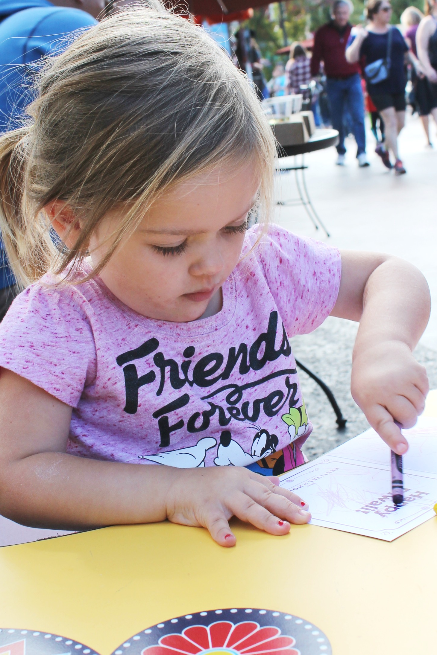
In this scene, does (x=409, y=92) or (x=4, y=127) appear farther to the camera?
(x=409, y=92)

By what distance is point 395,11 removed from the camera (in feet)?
104

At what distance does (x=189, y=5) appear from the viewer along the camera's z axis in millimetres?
6593

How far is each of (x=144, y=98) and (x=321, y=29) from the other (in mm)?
8015

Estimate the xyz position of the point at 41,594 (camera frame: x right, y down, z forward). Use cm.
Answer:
(-16, 24, 67)

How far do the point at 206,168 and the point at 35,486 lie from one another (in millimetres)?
431

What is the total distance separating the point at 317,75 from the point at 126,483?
29.1 ft

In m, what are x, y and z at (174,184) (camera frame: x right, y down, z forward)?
(-0.05, -0.17, 0.87)

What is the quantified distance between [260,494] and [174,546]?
108 mm

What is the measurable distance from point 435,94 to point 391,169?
1066 millimetres

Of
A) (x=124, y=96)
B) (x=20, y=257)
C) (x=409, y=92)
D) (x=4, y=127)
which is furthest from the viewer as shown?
(x=409, y=92)

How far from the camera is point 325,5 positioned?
30.3 metres

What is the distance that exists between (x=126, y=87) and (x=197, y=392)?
431mm

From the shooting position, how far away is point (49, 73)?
1.02m

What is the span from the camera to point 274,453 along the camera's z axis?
43.4 inches

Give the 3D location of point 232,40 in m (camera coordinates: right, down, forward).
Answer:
(0.16, -3.21, 8.06)

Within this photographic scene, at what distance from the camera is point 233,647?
0.55 metres

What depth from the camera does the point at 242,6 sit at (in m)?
7.49

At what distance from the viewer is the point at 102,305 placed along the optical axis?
40.9 inches

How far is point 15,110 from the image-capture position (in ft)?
6.86

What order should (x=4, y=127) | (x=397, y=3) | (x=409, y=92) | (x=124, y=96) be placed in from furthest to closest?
1. (x=397, y=3)
2. (x=409, y=92)
3. (x=4, y=127)
4. (x=124, y=96)

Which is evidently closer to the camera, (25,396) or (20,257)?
(25,396)

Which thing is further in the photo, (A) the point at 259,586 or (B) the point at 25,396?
(B) the point at 25,396
